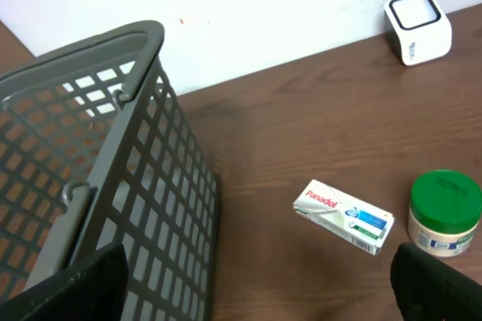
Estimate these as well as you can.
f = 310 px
the white Panadol box - width: 2.0 in
object length the white Panadol box: 4.8 in
the green-lidded jar/the white barcode scanner closer to camera: The green-lidded jar
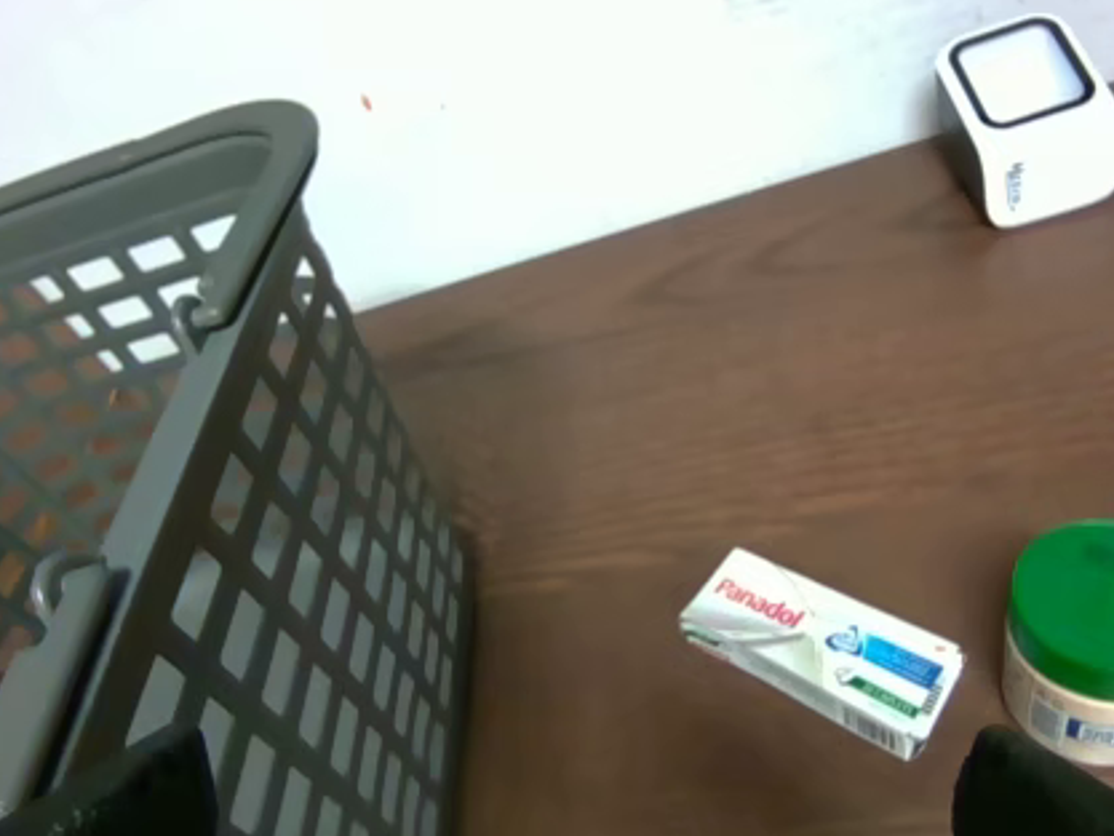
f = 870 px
the green-lidded jar/the basket closer to camera: The green-lidded jar
